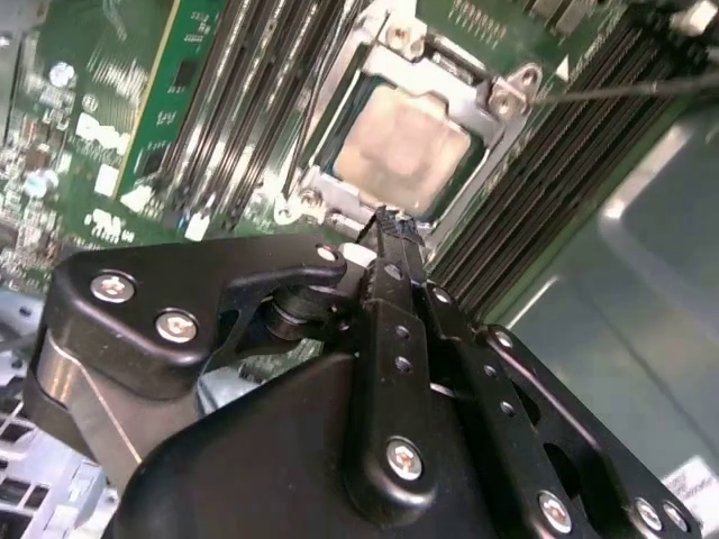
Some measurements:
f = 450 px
From where the camera sits, does the cpu at [407, 145] lie nearer than the point at [453, 359]?
Answer:
No.
camera to the thin lever rod at [628, 88] distance pls
Answer:
0.167 m.
Depth to the point at [248, 429], please.
Answer:
0.064 m.
How far is the point at [199, 16] from where the picture was taken?
Answer:
0.133 m.
At what distance from the camera does the point at [358, 224] appear?
Answer:
0.187 m.
In terms of depth, which comes first from the camera: the point at [127, 219] or the point at [23, 73]?
Answer:
The point at [23, 73].
I need to know: is the point at [243, 149] over 0.091 m from the camera?
Answer:
Yes.
